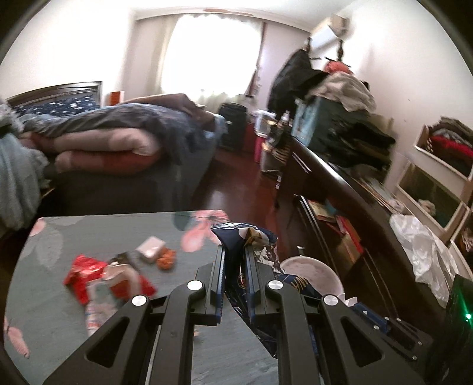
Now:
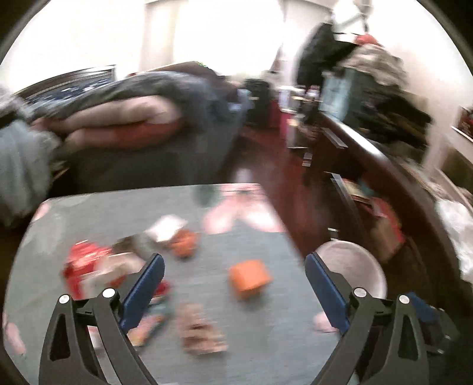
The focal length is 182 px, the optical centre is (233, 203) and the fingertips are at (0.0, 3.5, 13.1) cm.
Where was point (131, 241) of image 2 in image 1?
[125, 257]
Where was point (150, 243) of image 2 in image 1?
[141, 258]
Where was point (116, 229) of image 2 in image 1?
[109, 247]
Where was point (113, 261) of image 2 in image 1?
[115, 270]
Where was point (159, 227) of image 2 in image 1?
[145, 246]
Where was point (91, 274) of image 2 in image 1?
[96, 281]
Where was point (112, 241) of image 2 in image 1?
[108, 256]
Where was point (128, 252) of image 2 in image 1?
[126, 264]
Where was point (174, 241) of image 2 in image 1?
[158, 257]
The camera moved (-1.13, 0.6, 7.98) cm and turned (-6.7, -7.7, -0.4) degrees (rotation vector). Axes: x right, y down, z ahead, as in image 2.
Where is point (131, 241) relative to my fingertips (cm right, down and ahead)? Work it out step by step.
Match in image 1: (125, 257)
Lens distortion: too large to triangulate
Depth ≈ 22.4 cm
Right of the camera ≈ -14.4 cm
Down from the camera ≈ 5.4 cm
From the fingertips = (right, down, depth) - fingertips = (-14.4, 5.4, 22.4) - (0.0, 3.5, 13.1) = (-14.4, 1.9, 9.3) cm
Between the fingers? no
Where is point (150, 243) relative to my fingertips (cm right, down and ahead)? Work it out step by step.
Match in image 1: (141, 258)
Lens distortion: too large to triangulate
Depth ≈ 25.6 cm
Right of the camera ≈ -12.8 cm
Down from the camera ≈ 6.3 cm
From the fingertips = (right, down, depth) - fingertips = (-12.8, 6.3, 25.6) - (0.0, 3.5, 13.1) = (-12.8, 2.8, 12.5) cm
Between the fingers? no
